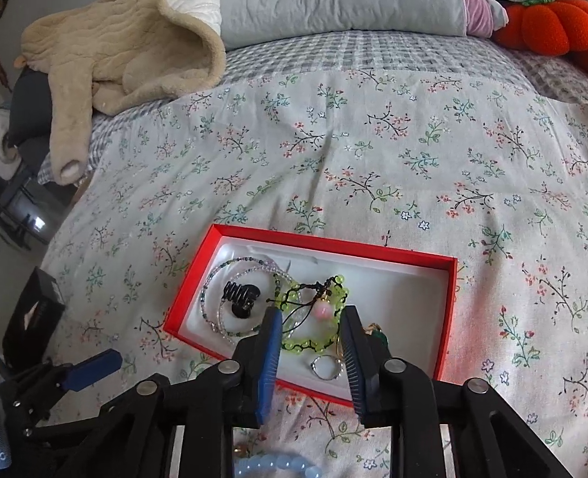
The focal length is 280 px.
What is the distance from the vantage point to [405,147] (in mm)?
293

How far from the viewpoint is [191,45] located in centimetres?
52.1

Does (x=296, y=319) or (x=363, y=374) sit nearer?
(x=363, y=374)

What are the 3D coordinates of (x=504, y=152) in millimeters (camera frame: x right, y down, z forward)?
(248, -106, 248)

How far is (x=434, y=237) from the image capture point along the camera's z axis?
209 mm

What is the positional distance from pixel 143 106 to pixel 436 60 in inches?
23.82

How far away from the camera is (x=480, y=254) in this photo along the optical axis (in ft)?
0.62

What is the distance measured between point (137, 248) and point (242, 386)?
0.29 metres

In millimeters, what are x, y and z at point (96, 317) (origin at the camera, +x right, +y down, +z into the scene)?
(-242, 92, 264)

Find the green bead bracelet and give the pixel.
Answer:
(313, 319)

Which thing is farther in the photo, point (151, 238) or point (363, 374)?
point (151, 238)

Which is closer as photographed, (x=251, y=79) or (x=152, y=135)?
(x=251, y=79)

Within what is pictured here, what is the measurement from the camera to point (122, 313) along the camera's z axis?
0.26 metres

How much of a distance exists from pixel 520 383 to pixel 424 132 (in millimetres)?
287

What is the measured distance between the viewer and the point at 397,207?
233 millimetres

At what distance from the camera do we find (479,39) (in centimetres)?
40.8

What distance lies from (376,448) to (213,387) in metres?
0.14

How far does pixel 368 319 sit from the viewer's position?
0.515ft
